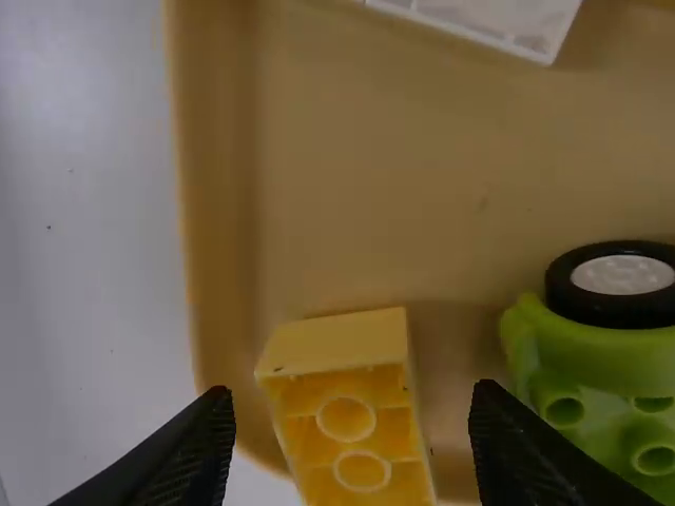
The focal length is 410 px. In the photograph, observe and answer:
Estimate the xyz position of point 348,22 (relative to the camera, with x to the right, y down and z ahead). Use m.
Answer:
(0.000, -0.046, 0.081)

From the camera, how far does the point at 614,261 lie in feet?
0.280

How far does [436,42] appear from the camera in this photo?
0.265 feet

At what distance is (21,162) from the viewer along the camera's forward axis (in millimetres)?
100

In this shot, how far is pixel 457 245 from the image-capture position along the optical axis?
3.78 inches

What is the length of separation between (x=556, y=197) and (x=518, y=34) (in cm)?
3.7

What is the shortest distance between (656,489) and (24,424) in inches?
6.99

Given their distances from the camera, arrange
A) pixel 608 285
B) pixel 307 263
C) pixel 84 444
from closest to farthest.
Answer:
pixel 608 285
pixel 307 263
pixel 84 444

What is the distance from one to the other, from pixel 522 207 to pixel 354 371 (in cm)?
5.2

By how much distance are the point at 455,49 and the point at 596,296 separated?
0.183 ft

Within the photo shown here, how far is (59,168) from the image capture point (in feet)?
0.326

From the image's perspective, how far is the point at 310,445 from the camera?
0.323 feet

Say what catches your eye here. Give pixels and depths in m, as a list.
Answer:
- yellow plastic block (364,433): 0.091 m

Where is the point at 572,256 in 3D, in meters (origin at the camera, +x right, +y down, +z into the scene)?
(0.050, 0.000, 0.091)

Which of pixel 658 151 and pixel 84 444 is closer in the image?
pixel 658 151

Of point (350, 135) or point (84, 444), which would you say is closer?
point (350, 135)

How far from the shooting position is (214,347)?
0.107 m

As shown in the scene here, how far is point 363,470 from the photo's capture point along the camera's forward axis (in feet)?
0.329
